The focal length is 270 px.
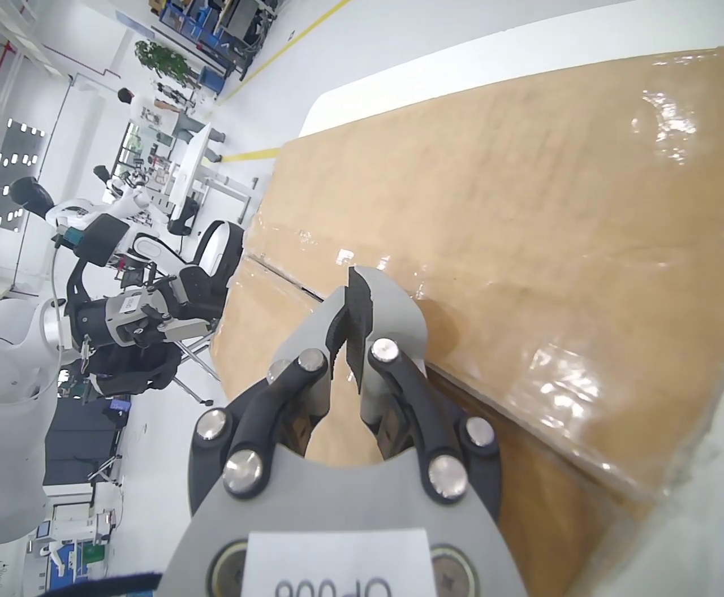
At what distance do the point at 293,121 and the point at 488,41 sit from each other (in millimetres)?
2424

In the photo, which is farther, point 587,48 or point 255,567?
point 587,48

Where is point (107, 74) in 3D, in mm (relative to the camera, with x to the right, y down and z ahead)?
(-4780, -4203, 4842)

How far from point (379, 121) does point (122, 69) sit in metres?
7.76

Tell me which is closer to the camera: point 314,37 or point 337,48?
point 337,48

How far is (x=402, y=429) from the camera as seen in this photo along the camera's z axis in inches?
2.92

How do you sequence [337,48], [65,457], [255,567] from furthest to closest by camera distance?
[65,457]
[337,48]
[255,567]

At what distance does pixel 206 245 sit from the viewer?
2.08 meters

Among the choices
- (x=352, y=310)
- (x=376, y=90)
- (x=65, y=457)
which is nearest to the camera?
(x=352, y=310)

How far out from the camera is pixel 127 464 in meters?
3.86

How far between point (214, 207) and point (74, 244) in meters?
3.50

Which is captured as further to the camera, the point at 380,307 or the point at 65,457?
the point at 65,457

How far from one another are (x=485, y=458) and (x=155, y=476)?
4.04 m

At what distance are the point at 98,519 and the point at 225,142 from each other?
643.5 cm

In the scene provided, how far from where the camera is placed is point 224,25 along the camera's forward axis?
3865mm

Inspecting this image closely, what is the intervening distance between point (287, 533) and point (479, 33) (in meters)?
1.65

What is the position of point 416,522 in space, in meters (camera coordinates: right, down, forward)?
(0.013, 0.046, 0.051)

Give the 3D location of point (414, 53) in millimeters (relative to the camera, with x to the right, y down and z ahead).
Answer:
(330, -1241, 1370)

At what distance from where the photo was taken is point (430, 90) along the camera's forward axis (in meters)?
0.36

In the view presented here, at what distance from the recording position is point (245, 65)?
4.25 m

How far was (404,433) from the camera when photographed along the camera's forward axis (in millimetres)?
73

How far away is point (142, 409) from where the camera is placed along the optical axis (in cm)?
379.6

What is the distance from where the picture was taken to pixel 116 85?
16.363 feet
